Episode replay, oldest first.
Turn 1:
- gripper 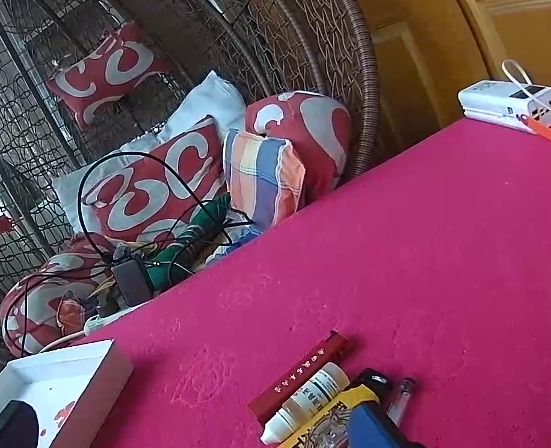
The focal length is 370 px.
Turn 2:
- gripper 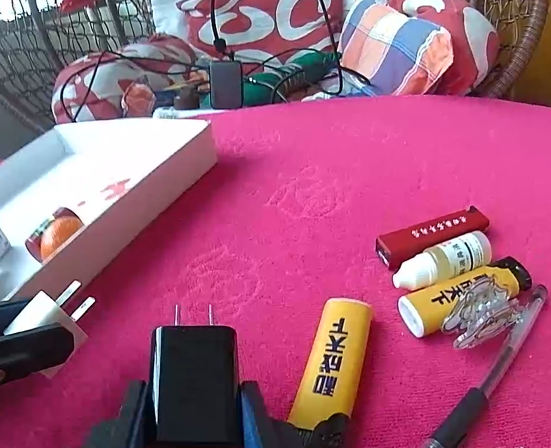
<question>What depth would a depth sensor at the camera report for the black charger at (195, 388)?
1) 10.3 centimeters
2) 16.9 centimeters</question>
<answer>1</answer>
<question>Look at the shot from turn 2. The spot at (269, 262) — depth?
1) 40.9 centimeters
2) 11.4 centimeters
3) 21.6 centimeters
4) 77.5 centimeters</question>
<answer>3</answer>
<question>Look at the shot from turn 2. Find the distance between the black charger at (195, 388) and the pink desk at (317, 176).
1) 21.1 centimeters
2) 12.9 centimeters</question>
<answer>1</answer>
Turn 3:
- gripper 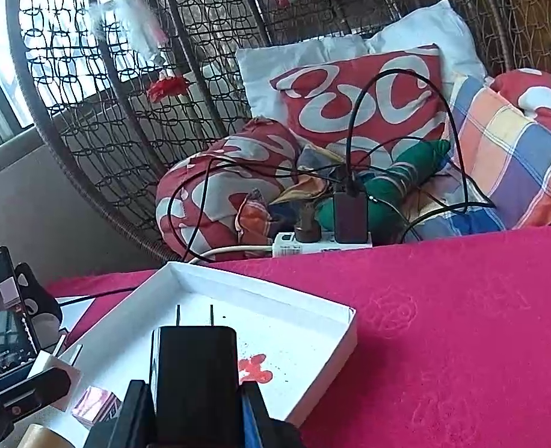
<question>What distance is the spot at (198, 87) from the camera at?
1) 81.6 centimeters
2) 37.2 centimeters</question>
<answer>1</answer>
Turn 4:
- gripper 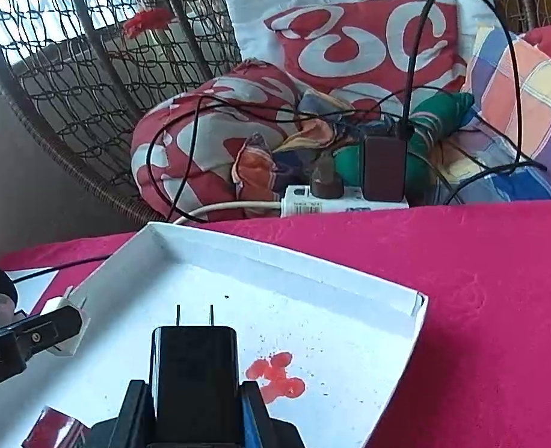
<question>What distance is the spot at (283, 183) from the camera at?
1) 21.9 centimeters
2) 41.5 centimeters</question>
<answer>2</answer>
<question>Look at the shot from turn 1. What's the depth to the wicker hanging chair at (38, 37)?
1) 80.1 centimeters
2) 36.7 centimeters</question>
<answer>1</answer>
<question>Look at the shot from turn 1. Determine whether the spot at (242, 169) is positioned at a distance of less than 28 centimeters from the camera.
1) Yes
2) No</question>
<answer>2</answer>
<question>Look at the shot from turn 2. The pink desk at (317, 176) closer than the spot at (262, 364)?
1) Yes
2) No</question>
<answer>2</answer>
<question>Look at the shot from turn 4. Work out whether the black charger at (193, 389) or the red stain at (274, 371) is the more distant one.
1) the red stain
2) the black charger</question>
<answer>1</answer>
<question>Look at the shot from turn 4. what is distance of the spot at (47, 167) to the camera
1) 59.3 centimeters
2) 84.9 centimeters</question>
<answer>1</answer>
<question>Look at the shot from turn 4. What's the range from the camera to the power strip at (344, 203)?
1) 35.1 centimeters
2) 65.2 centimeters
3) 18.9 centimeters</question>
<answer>1</answer>
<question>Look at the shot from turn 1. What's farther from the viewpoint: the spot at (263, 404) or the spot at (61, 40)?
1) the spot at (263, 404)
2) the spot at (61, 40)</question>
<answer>2</answer>
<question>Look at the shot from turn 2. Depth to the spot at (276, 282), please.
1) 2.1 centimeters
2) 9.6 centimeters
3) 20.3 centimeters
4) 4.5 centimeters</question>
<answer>3</answer>
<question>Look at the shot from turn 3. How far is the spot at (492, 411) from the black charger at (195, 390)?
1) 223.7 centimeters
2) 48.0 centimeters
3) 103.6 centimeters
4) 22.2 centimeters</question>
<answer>4</answer>
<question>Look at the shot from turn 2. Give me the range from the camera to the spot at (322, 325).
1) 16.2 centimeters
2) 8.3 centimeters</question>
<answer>1</answer>
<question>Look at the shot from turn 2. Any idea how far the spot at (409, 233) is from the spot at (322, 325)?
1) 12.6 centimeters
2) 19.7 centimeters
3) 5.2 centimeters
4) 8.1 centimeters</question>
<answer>4</answer>
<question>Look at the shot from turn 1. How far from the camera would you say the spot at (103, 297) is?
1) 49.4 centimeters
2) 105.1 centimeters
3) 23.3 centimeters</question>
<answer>1</answer>
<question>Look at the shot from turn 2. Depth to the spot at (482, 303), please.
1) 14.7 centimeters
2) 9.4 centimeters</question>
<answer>1</answer>
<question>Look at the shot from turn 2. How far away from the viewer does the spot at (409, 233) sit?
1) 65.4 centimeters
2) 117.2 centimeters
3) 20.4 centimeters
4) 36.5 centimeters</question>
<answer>3</answer>
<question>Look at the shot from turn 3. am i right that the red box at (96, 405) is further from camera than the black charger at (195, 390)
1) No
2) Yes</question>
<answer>2</answer>
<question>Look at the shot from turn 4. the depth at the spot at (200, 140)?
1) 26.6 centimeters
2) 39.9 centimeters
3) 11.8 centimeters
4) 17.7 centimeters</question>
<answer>2</answer>
